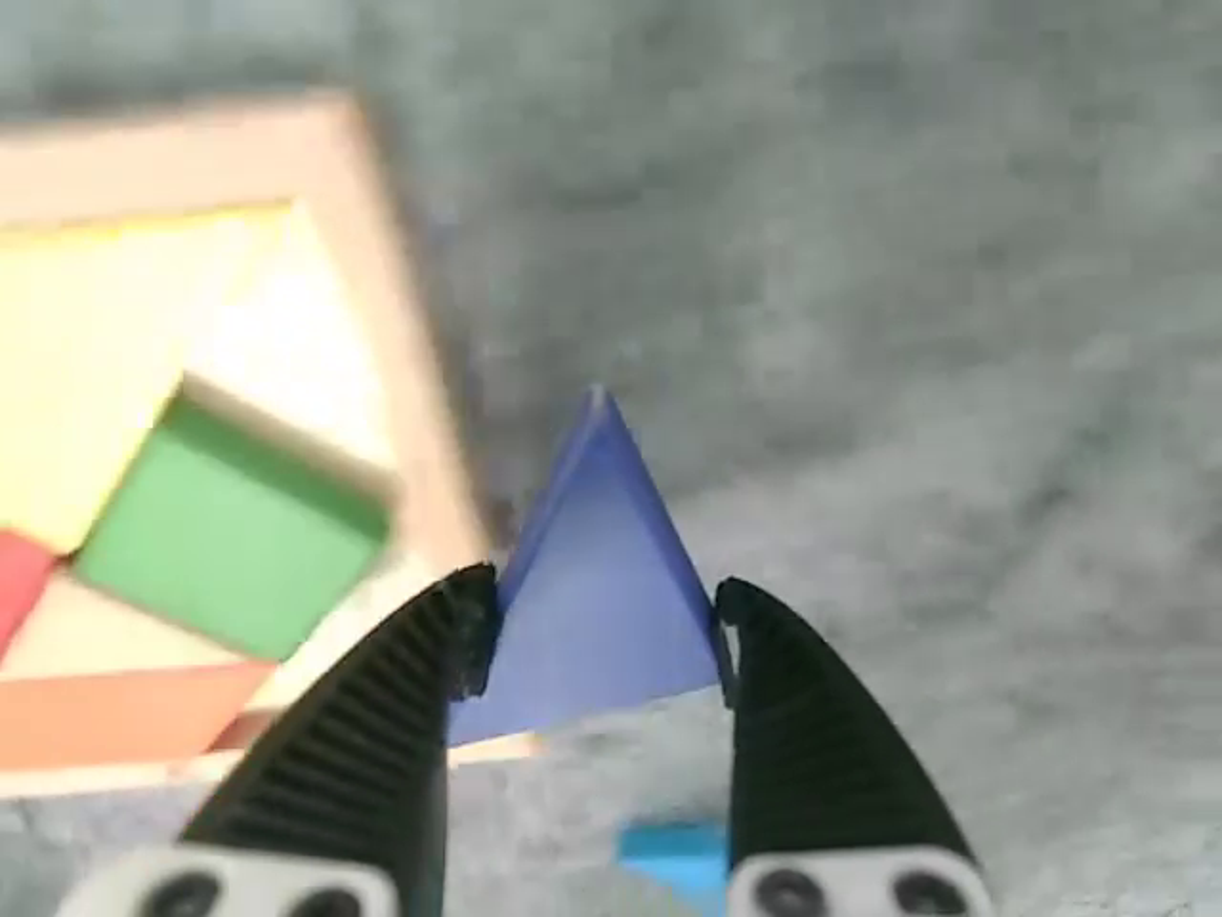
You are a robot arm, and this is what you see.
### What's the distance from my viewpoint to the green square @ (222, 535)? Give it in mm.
130 millimeters

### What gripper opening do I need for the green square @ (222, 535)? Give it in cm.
3.5 centimeters

